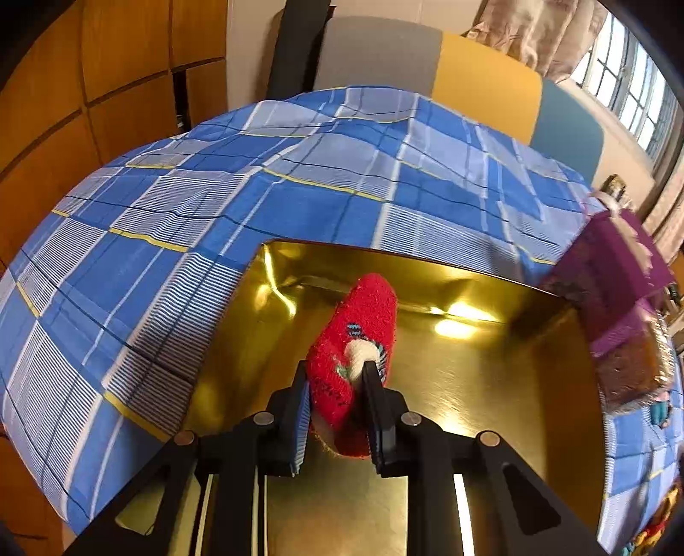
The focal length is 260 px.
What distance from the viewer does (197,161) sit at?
34.3 cm

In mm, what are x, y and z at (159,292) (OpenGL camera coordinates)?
(-161, 5, -200)

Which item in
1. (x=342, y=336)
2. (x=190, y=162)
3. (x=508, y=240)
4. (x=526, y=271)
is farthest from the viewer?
(x=190, y=162)

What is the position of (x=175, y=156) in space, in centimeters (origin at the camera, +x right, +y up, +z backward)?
(-29.3, 25.9, -36.3)

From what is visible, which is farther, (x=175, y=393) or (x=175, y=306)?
(x=175, y=306)

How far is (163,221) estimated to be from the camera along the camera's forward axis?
0.253m

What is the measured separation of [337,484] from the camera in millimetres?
132

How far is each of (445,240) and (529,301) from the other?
117 mm

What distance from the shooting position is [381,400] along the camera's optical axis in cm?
7.9

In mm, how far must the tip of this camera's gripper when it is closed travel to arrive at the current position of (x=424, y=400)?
82

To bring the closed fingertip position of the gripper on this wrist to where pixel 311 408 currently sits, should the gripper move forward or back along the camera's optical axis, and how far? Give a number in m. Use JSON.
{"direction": "back", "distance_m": 0.037}

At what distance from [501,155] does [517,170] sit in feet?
0.224

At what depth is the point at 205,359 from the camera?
12.1 cm

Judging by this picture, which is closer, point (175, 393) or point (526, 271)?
point (175, 393)

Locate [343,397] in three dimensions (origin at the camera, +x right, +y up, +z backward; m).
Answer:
(0.003, -0.036, -0.092)

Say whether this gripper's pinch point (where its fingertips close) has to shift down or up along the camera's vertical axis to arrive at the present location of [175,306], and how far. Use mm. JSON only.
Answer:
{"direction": "up", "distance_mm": 28}

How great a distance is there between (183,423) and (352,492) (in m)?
0.107

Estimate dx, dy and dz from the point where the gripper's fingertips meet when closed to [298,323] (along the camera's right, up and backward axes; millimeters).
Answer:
(-28, 16, -67)

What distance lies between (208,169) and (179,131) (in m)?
0.739

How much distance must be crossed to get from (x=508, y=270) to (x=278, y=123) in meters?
0.507

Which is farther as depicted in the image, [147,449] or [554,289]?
[554,289]

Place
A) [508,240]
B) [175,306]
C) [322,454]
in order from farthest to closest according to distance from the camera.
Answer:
[508,240] → [175,306] → [322,454]

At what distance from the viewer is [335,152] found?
1.185ft

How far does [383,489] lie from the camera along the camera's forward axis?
13.1 cm

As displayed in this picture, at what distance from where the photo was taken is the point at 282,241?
177 mm

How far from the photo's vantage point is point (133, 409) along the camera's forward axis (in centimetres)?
13.7
